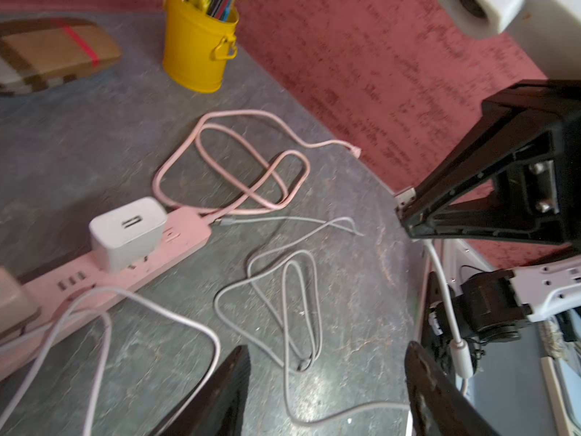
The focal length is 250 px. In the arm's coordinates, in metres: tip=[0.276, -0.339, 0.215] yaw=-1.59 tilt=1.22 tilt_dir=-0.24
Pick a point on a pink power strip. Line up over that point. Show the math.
Pink power strip: at (78, 276)
Spot straight below the gripper: (214, 399)
Offset right in the picture ≈ -0.135 m
Offset up in the picture ≈ 0.071 m
Picture right, in the arm's axes = (cos(yaw), sin(yaw)) = (cos(-1.59), sin(-1.59)) = (-0.019, -1.000)
Picture up, in the arm's axes = (-sin(yaw), cos(yaw)) = (1.000, -0.019)
Move = offset right × picture right + offset up × picture up = -0.135 × (-0.019, -1.000) + 0.071 × (1.000, -0.019) = (0.074, 0.134) m
Goal = tip + move = (0.276, -0.339) + (0.074, 0.134) = (0.350, -0.205) m
Length of the move = √(0.074² + 0.134²) = 0.153 m
Lined up to begin with (within 0.02 m)? 0.153 ≥ 0.02, so no
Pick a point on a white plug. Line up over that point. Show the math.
White plug: at (124, 230)
Spot straight below the gripper: (214, 399)
Offset right in the picture ≈ -0.109 m
Offset up in the picture ≈ 0.088 m
Picture right, in the arm's axes = (cos(yaw), sin(yaw)) = (cos(-1.59), sin(-1.59)) = (-0.019, -1.000)
Picture up, in the arm's axes = (-sin(yaw), cos(yaw)) = (1.000, -0.019)
Move = offset right × picture right + offset up × picture up = -0.109 × (-0.019, -1.000) + 0.088 × (1.000, -0.019) = (0.090, 0.107) m
Goal = tip + move = (0.276, -0.339) + (0.090, 0.107) = (0.366, -0.232) m
Length of the move = √(0.090² + 0.107²) = 0.140 m
Lined up to begin with (within 0.02 m)? 0.140 ≥ 0.02, so no
